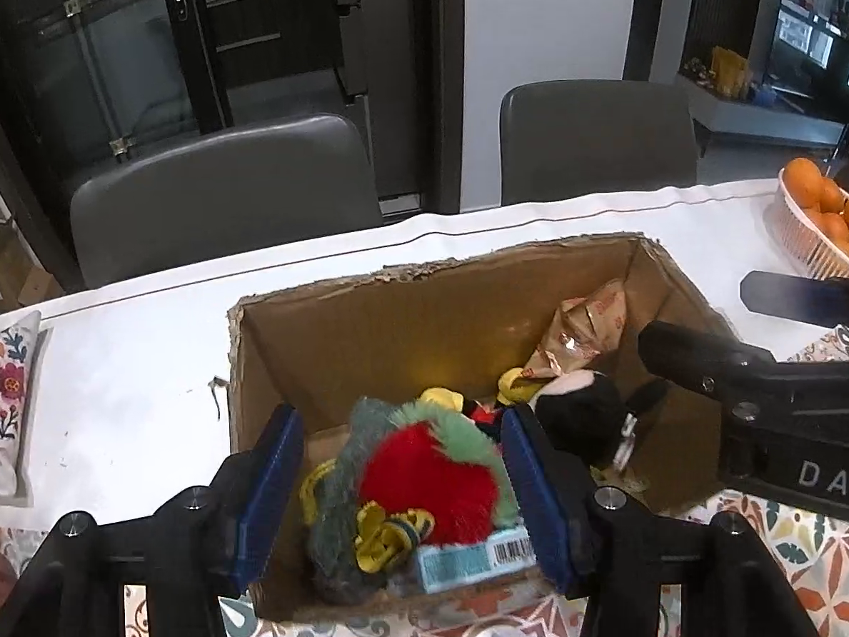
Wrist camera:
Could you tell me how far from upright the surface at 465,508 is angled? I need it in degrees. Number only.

70

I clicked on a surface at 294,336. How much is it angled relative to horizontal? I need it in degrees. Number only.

88

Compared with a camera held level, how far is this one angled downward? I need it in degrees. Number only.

51

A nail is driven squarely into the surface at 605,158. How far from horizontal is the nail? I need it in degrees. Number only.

32

